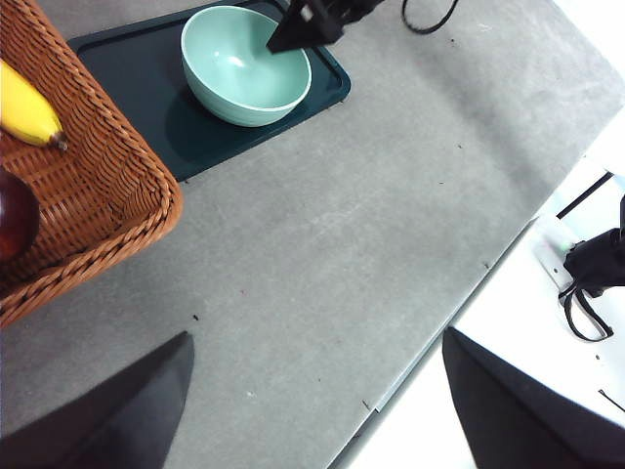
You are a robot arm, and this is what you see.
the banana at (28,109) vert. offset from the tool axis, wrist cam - 4.4 centimetres up
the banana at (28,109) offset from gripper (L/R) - 20.7 centimetres to the left
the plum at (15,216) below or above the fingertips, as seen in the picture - above
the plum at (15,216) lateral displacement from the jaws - 19.0 centimetres to the left
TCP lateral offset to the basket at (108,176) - 16.2 centimetres to the left
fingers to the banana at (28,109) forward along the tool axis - 22.1 centimetres
